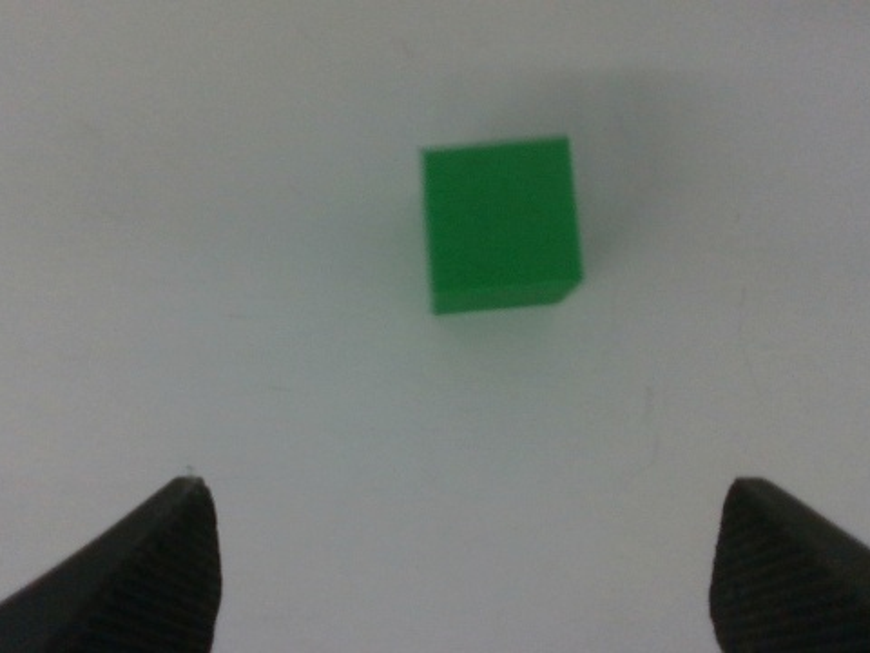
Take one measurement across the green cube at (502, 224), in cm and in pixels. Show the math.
Actual span ≈ 4.9 cm
Endpoints: (426, 232), (577, 218)
Span in pixels = √((577 - 426)² + (232 - 218)²) = 152 px
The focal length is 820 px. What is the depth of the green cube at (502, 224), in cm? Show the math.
Distance = focal length · actual span / span in pixels = 820 · 4.9 / 152 = 26.4 cm
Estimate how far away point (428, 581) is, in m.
0.298
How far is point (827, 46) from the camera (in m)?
0.324
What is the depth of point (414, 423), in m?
0.306
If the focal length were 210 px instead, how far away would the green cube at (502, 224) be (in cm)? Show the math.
Distance = focal length · actual span / span in pixels = 210 · 4.9 / 152 = 6.8 cm
